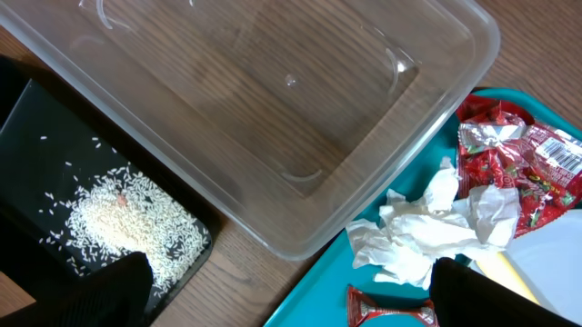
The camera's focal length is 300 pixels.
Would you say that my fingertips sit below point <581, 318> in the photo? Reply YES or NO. NO
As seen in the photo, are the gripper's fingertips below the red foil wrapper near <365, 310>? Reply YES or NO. NO
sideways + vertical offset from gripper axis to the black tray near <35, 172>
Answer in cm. left 27.6 cm, down 7.4 cm
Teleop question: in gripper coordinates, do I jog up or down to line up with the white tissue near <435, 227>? down
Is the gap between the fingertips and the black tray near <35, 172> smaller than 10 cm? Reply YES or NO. NO
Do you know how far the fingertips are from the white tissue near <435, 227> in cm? 17.3 cm
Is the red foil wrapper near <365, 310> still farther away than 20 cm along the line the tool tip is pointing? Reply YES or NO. NO
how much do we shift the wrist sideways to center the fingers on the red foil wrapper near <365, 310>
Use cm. right 6.7 cm
